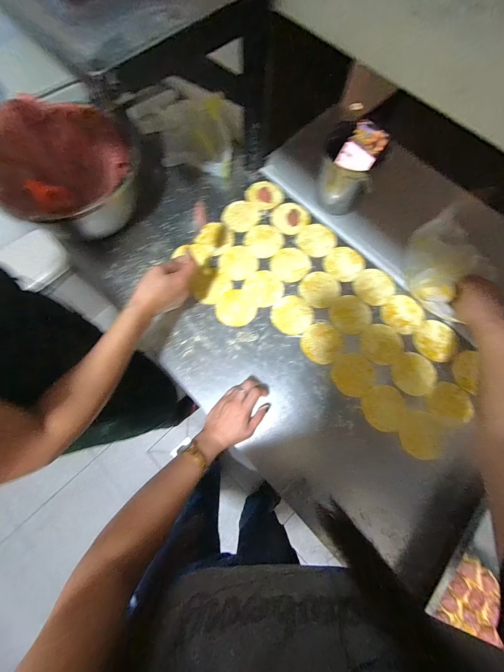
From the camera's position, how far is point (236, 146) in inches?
25.27

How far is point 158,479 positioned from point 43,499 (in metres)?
1.30

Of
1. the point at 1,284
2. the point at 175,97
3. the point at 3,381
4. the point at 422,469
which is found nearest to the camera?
the point at 3,381

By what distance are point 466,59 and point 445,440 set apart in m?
0.55

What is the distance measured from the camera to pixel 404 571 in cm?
41.3

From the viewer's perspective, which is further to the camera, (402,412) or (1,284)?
(402,412)

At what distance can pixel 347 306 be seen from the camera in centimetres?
55.8

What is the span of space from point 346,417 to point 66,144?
2.326 ft

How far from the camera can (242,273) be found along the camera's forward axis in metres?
0.58

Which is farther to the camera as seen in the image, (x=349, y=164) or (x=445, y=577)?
(x=349, y=164)

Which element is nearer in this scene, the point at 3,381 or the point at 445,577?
the point at 3,381

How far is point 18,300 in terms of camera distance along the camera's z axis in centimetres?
38.1

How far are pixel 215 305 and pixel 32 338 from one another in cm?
30.7

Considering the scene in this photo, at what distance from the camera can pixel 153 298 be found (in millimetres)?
413

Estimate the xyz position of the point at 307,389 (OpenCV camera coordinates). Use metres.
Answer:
(0.110, 0.105, 0.514)

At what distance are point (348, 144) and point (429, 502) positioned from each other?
2.339 ft

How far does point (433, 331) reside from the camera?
21.35 inches

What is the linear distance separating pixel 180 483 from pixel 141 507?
0.195 ft

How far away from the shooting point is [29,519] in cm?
118.0

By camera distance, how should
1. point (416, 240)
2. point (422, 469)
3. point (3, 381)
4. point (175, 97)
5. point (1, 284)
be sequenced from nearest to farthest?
point (3, 381) → point (1, 284) → point (422, 469) → point (416, 240) → point (175, 97)

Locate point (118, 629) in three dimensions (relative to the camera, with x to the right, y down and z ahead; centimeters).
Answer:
(-12.9, 28.2, 25.2)

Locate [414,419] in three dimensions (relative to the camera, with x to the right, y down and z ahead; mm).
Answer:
(307, 158, 495)

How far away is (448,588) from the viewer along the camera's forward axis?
0.40 metres
